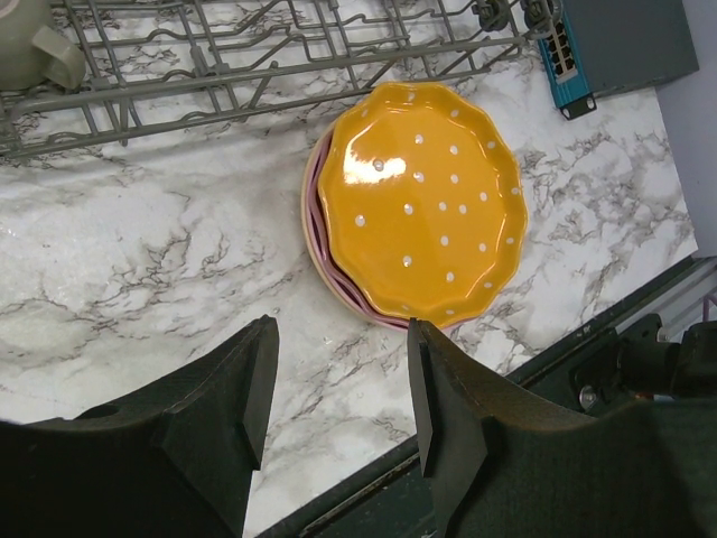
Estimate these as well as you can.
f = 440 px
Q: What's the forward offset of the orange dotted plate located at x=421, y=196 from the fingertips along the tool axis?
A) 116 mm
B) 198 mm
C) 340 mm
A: B
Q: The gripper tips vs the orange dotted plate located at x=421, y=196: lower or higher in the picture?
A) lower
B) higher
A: A
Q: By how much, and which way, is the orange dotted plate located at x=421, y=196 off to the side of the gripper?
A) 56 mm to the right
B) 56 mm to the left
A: A
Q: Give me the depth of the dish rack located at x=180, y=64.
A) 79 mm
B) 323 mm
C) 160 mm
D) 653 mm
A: B
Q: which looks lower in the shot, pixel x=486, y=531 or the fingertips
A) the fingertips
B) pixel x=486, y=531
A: B
